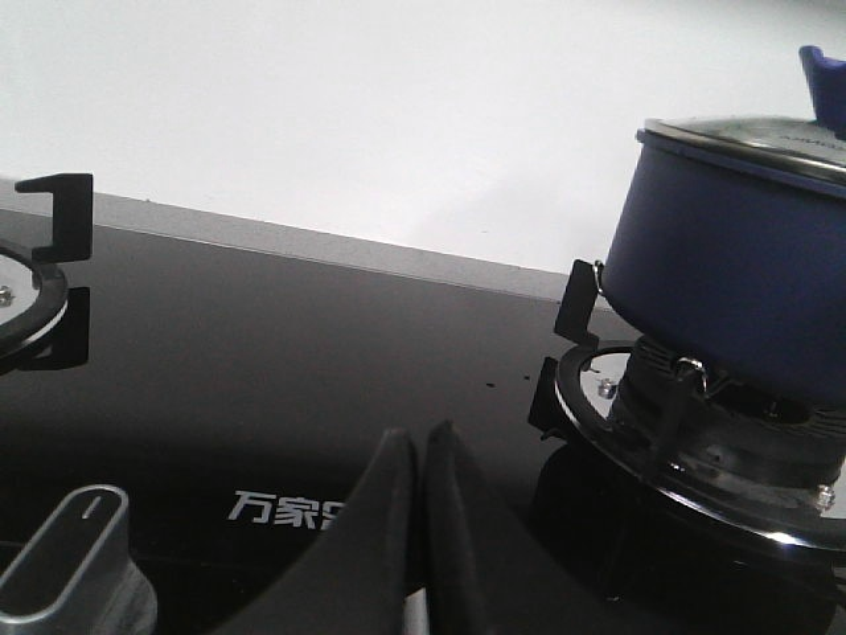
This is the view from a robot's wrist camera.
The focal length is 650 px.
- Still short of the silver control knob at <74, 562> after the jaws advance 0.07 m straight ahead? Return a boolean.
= false
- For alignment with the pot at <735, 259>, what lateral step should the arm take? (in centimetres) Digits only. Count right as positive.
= 13.0
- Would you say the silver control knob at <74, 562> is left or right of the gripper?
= left
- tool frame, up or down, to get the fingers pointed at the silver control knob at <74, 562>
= down
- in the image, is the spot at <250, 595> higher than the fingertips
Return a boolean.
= false
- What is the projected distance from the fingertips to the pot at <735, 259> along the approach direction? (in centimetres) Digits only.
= 15.6
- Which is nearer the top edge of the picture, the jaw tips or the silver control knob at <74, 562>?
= the jaw tips
